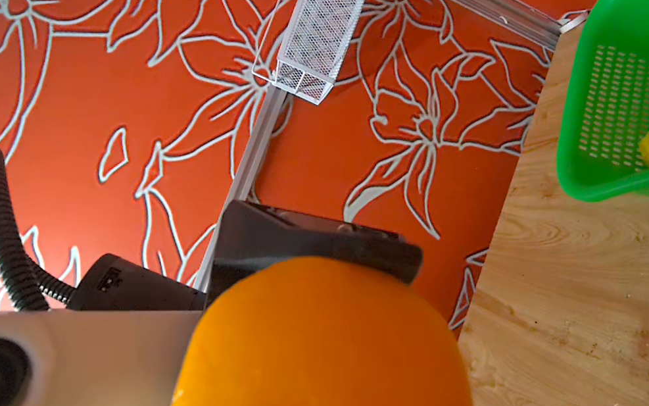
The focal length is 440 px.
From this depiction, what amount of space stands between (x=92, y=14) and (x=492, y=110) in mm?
698

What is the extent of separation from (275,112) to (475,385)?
495 millimetres

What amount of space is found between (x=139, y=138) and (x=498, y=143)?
0.62 m

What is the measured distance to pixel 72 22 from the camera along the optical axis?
694 mm

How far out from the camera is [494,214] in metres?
0.80

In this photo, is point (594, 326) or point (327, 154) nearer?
point (594, 326)

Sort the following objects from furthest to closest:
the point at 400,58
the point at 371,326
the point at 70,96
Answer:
1. the point at 400,58
2. the point at 70,96
3. the point at 371,326

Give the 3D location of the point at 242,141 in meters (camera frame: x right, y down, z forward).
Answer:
(-0.136, -0.097, 0.734)

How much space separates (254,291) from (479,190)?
76.8cm

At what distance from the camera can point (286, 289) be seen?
0.265 feet

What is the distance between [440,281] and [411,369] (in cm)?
73.9

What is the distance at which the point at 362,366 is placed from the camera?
7.3 cm

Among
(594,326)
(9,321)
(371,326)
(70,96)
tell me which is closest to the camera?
(371,326)

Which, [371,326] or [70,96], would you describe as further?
[70,96]

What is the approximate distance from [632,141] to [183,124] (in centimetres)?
62.0

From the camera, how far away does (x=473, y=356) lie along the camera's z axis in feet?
2.22

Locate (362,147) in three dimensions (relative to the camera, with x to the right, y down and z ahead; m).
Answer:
(0.066, -0.092, 0.762)

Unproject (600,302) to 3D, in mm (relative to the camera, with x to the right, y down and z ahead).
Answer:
(301, 100, 486)

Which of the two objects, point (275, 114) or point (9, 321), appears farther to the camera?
point (275, 114)

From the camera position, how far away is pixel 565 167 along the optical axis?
1.533ft

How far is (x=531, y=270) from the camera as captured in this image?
0.62 meters

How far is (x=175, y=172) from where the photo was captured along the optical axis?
718mm

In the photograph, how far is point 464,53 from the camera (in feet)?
2.59
